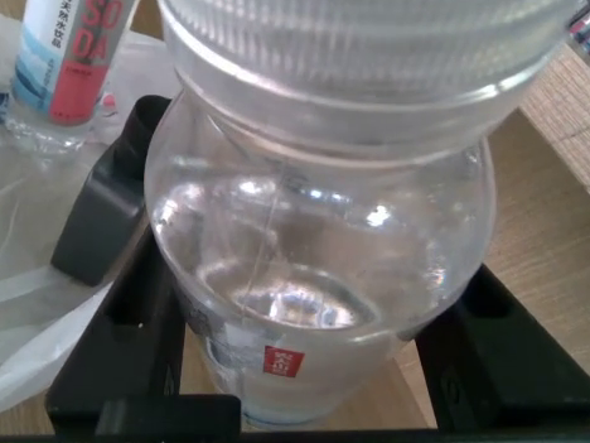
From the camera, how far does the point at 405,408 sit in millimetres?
354

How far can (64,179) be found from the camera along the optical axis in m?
0.299

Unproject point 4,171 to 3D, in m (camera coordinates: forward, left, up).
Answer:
(0.271, 0.206, 0.036)

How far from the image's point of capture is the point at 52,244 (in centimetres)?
27.0

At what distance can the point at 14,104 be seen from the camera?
0.267m

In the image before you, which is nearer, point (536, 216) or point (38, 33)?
point (38, 33)

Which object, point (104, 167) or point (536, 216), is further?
point (536, 216)

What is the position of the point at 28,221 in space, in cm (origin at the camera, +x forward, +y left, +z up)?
(26.7, 18.4, 0.0)

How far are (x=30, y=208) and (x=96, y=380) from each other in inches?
9.90

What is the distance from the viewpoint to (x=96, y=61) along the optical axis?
25.5cm

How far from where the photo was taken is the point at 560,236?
11.67 inches

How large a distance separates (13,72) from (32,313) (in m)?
0.165

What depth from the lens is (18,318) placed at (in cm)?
23.2

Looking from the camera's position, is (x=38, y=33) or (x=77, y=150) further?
(x=77, y=150)

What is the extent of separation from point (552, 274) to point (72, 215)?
32.1 centimetres

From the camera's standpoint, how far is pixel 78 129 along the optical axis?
294mm

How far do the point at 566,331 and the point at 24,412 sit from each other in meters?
0.343
